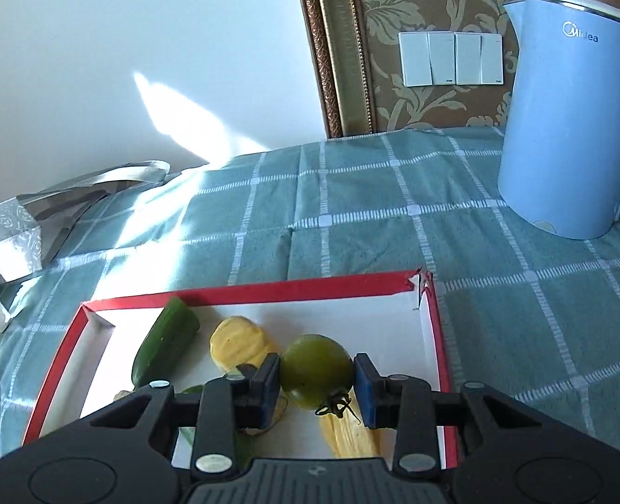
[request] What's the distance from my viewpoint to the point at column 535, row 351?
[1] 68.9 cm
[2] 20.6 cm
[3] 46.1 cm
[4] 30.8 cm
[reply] [2]
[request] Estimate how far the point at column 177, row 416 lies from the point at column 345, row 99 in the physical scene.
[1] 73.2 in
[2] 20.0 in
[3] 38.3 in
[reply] [2]
